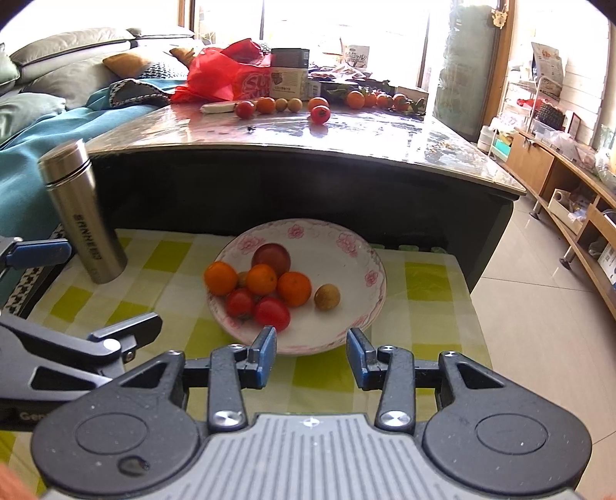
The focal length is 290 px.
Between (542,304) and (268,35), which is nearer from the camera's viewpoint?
(542,304)

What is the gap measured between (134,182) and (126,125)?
0.641 ft

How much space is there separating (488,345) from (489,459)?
2.384 feet

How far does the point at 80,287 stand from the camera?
1.002ft

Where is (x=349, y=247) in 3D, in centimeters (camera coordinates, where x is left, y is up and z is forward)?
(-4.5, 2.3, 33.3)

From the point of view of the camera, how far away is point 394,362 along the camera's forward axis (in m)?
0.087

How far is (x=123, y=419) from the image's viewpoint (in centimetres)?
4.7

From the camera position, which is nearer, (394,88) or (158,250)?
(158,250)

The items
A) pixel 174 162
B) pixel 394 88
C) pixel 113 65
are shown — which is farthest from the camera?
pixel 113 65

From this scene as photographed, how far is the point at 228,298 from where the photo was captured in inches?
10.60

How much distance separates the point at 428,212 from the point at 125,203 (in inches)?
16.72

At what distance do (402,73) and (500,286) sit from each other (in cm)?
220.7

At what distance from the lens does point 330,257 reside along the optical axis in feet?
1.109

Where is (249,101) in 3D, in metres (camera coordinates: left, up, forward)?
(0.093, 0.251, 0.376)

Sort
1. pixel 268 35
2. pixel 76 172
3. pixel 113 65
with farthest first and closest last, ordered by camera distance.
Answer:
1. pixel 268 35
2. pixel 113 65
3. pixel 76 172

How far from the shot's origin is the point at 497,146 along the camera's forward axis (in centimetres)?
165.2

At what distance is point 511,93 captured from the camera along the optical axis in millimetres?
1441

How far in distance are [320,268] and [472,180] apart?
0.673ft

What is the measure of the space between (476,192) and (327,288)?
0.698 feet

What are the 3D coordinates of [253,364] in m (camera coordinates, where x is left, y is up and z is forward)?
(0.020, -0.035, 0.097)

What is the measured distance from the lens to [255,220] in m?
0.363

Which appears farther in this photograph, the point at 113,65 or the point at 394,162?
the point at 113,65

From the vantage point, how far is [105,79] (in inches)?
31.22
